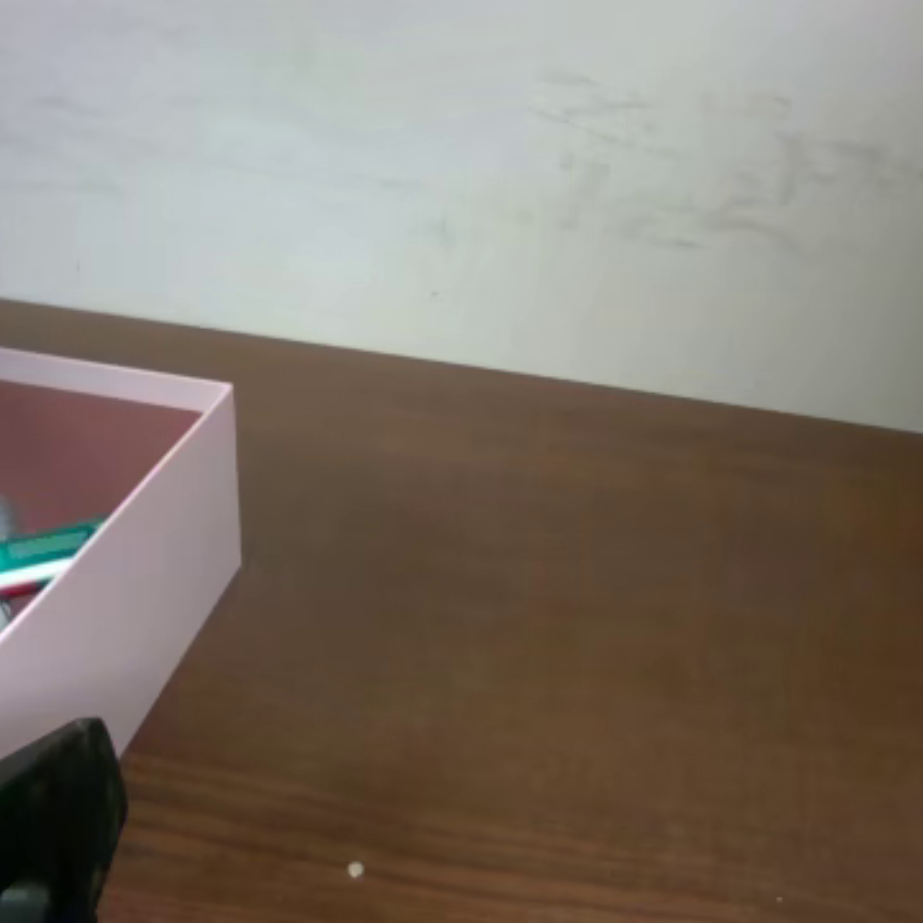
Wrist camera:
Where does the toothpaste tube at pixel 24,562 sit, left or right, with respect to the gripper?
Left
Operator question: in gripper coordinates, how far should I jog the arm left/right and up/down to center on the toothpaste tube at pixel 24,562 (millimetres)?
Left: 204 millimetres, down: 107 millimetres
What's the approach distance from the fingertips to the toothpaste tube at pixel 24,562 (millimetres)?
216 millimetres
